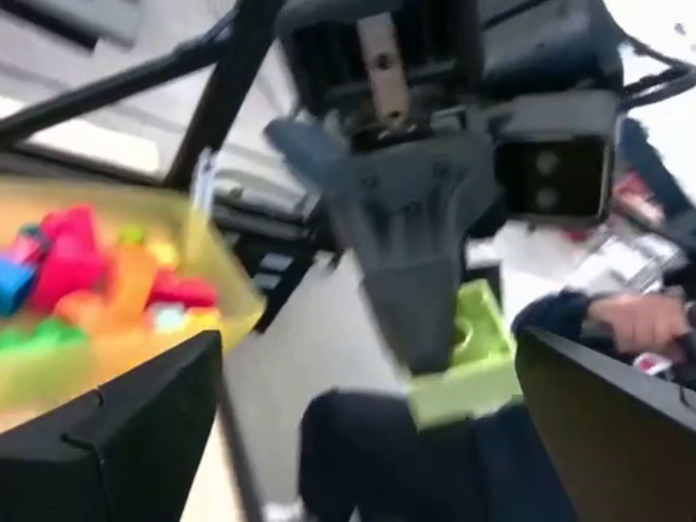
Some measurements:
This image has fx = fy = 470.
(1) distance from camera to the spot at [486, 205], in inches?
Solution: ~6.6 in.
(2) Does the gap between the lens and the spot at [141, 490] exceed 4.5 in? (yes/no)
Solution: No.
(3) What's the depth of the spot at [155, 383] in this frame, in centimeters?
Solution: ~7.6 cm.
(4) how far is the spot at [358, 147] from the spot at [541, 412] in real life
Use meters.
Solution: ~0.103 m.
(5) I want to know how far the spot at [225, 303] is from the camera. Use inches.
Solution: ~18.5 in.
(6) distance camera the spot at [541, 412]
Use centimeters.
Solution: ~9.7 cm.
